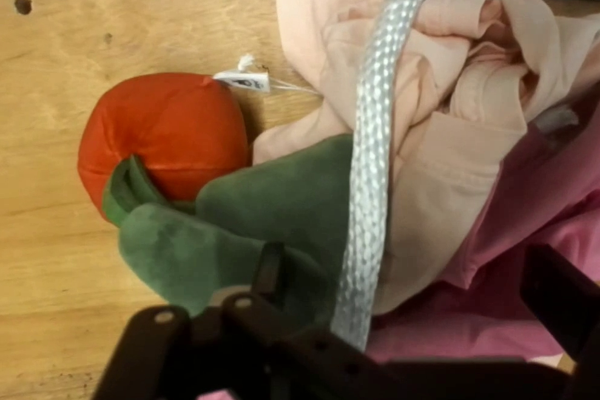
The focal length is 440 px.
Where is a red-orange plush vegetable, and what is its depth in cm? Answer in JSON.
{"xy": [167, 120], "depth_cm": 19.4}
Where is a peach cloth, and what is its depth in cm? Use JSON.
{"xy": [498, 58], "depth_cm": 18.5}
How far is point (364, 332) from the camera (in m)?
0.162
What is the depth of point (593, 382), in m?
0.079
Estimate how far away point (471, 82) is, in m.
0.176
